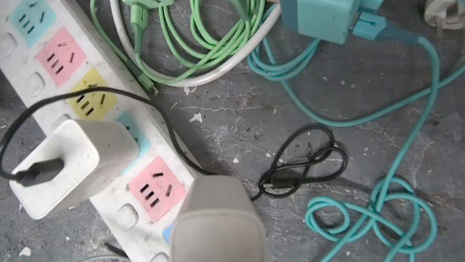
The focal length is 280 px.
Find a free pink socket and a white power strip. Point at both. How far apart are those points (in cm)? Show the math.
Free pink socket: pixel (60, 56), depth ≈ 22.5 cm
White power strip: pixel (38, 35), depth ≈ 22.9 cm
Offset across the image ≈ 2.6 cm
Depth offset = 22.9 - 22.5 = 0.4 cm
Distance = √(offset across the image² + depth offset²) = √(2.6² + 0.4²) = 2.6 cm
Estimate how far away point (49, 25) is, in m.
0.228
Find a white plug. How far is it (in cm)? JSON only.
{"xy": [97, 148], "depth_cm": 15.6}
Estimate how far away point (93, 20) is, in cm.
25.1
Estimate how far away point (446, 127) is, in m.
0.203
